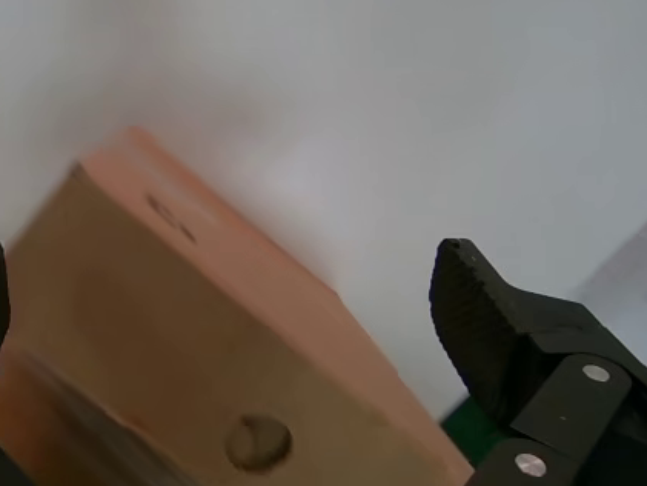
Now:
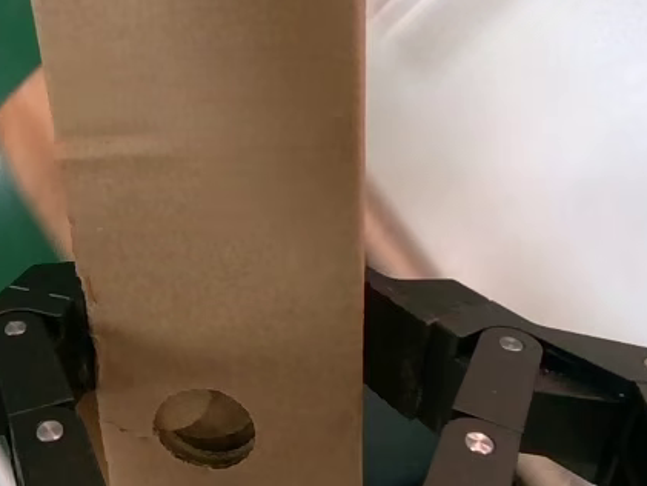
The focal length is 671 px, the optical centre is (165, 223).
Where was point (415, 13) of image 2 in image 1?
out of view
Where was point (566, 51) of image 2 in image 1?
out of view
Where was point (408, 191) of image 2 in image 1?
out of view
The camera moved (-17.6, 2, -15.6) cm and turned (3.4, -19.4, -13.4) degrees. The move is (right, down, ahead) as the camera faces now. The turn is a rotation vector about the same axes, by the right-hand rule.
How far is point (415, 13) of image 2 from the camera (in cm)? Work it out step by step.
Same point in image 1: out of view, so can't triangulate
Depth ≈ 51.8 cm
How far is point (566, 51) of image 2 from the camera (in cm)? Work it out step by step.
Same point in image 1: out of view, so can't triangulate
Depth ≈ 48.9 cm
